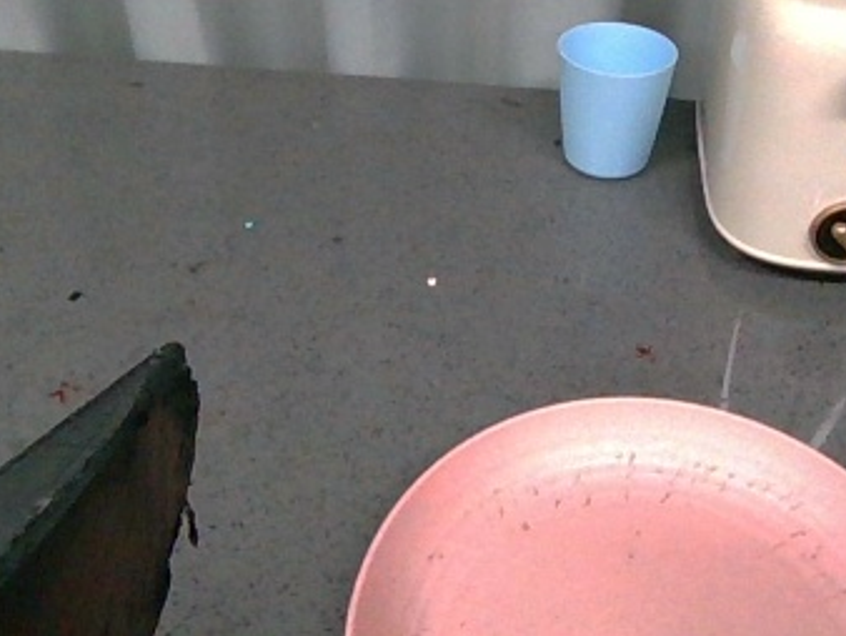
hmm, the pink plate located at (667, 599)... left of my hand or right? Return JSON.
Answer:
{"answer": "right"}
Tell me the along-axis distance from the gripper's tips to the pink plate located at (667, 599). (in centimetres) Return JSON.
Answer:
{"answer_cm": 18.0}
